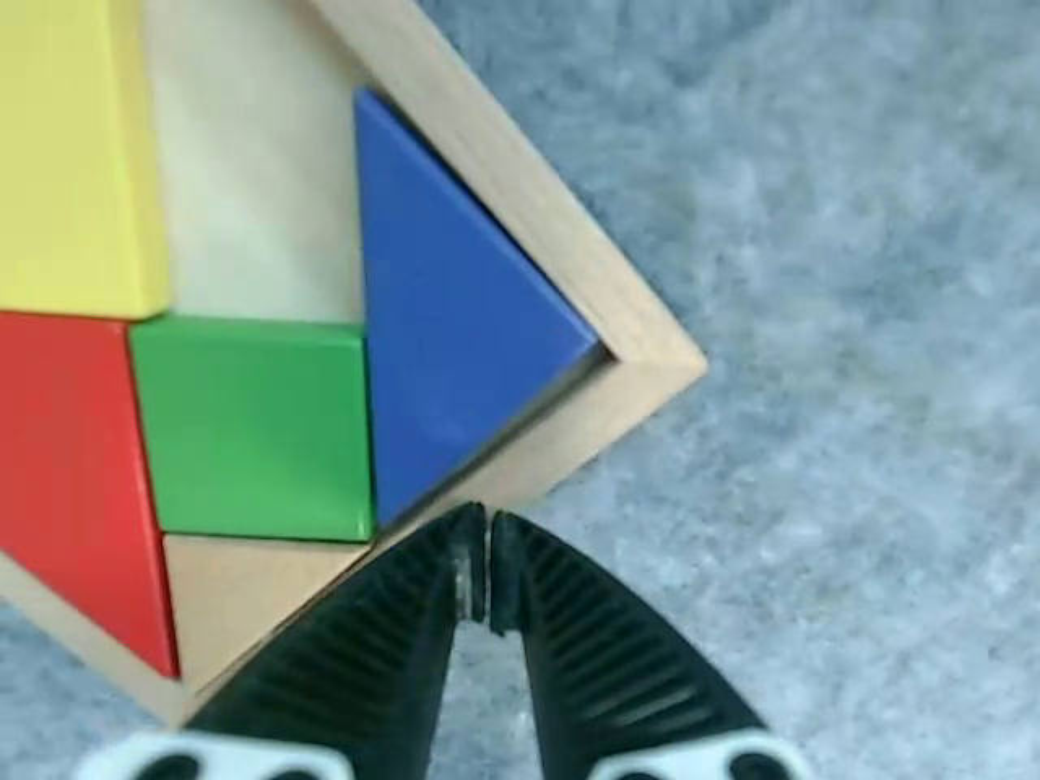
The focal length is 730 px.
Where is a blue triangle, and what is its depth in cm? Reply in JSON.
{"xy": [457, 325], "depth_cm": 10.8}
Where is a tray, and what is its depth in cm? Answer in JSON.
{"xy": [524, 202], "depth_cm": 10.3}
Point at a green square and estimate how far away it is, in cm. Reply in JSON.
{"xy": [252, 426], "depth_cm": 11.4}
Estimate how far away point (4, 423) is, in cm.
11.5
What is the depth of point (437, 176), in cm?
10.1
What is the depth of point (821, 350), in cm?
11.7
